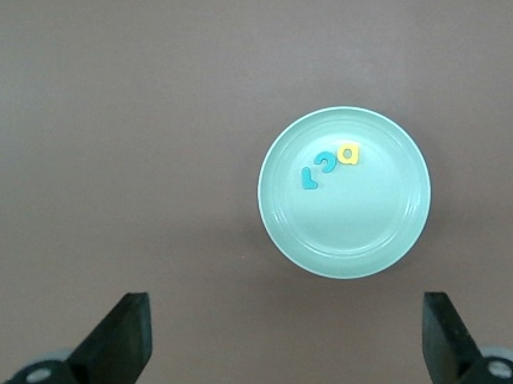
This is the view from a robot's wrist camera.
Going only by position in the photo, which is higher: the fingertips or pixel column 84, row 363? The fingertips
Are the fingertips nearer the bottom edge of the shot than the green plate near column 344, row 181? Yep
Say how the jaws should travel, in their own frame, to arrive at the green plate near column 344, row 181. 4.1 cm to the right / 3.5 cm down / 38.3 cm forward
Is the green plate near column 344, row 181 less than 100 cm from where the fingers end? Yep
